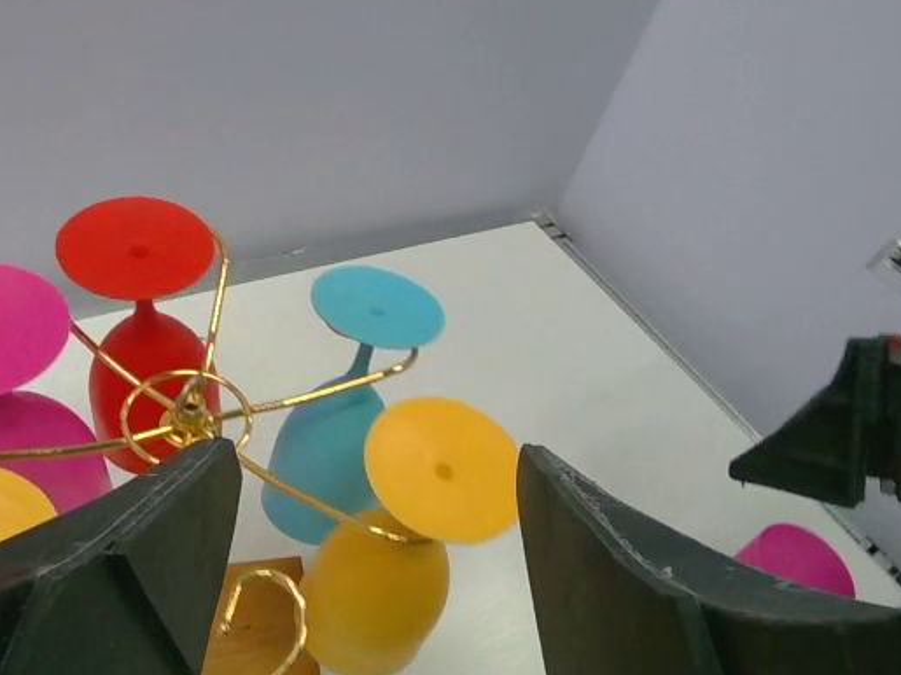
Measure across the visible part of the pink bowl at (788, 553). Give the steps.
Real span ≈ 8.0 cm
Opposite edges: (755, 540), (849, 572)
Span in the image = √((849 - 755)² + (572 - 540)²) = 99 px
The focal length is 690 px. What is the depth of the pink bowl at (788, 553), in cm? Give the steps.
Depth = focal length × real span / span in the image = 690 × 8.0 / 99 = 55.8 cm
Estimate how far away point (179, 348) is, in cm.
39.2
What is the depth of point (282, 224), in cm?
85.4
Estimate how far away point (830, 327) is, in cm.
82.4
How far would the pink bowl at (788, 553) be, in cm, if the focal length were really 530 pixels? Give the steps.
Depth = focal length × real span / span in the image = 530 × 8.0 / 99 = 42.8 cm
